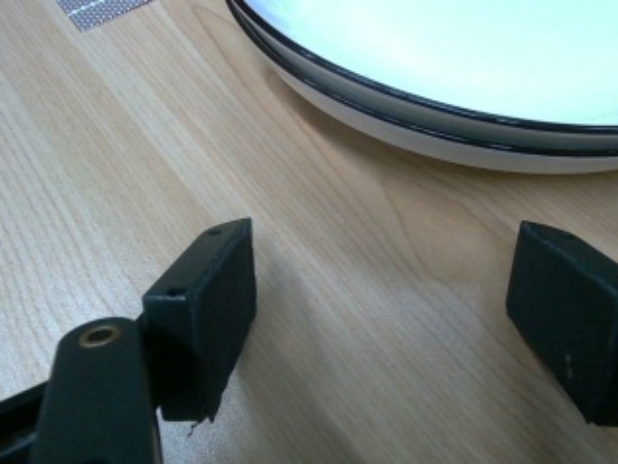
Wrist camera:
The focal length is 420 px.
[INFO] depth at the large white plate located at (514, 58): 5.2 in
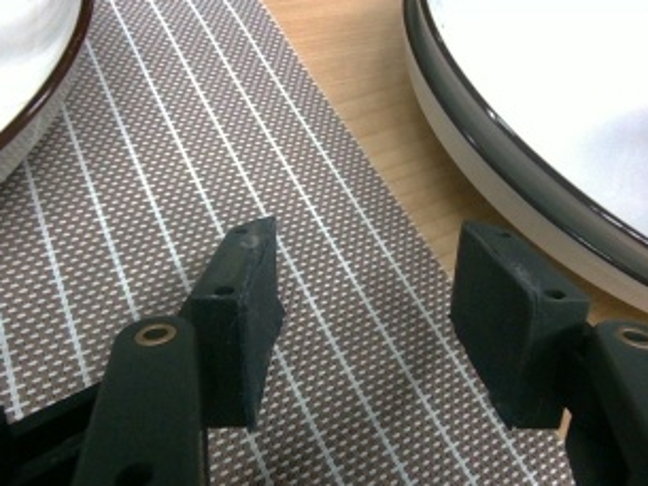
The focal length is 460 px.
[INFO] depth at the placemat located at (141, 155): 5.0 in
